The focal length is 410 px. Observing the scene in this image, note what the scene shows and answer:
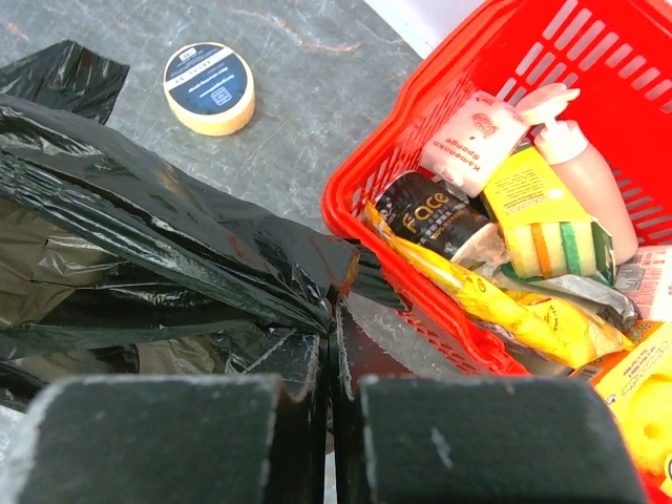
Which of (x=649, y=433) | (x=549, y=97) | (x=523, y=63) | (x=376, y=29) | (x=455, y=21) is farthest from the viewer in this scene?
(x=376, y=29)

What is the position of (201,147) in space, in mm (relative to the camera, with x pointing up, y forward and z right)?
(131, 509, -165)

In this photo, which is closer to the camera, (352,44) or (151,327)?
(151,327)

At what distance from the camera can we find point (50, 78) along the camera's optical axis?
486 mm

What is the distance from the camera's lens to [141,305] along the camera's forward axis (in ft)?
0.469

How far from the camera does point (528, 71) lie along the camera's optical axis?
0.429 metres

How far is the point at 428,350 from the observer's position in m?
0.495

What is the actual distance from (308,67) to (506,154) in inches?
11.31

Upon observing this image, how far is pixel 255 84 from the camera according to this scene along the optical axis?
53.3cm

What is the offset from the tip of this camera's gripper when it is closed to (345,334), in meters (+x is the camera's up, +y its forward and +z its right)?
(-0.003, -0.047, 0.005)

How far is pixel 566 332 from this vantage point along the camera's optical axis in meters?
0.315

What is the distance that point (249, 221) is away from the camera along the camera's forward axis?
0.129m

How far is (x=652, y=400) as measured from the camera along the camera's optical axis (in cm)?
33.1

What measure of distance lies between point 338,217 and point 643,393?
29.3cm

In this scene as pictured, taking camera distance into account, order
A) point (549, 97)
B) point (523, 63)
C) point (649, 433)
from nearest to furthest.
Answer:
point (649, 433) < point (549, 97) < point (523, 63)

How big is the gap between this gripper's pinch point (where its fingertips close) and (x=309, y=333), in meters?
0.045

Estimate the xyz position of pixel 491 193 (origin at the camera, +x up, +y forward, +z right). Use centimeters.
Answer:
(6.0, 41.4, 15.9)

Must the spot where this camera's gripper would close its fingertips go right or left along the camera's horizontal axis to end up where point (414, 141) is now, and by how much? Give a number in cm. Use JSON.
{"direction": "right", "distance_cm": 7.1}

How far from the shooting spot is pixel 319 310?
0.121 meters

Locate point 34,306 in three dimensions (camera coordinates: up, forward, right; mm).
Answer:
(-18, 137, -101)

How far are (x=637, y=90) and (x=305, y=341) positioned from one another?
1.404 feet

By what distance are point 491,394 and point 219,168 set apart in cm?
51.1

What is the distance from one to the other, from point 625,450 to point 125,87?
1.971 feet

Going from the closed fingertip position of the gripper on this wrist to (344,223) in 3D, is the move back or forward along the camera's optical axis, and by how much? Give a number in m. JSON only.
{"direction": "forward", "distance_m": 0.114}

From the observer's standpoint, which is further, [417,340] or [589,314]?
[417,340]

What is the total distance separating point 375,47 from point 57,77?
1.320 ft
